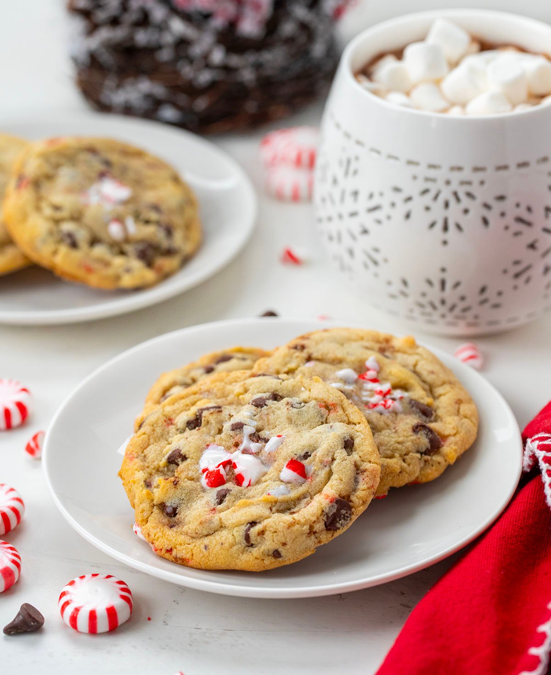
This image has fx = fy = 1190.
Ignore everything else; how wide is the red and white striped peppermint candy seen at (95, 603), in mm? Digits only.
24

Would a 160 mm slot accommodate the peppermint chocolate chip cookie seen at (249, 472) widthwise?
Yes.

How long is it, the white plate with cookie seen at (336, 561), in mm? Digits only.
157

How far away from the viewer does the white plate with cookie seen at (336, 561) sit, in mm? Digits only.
384

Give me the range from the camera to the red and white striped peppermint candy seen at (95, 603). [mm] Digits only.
377

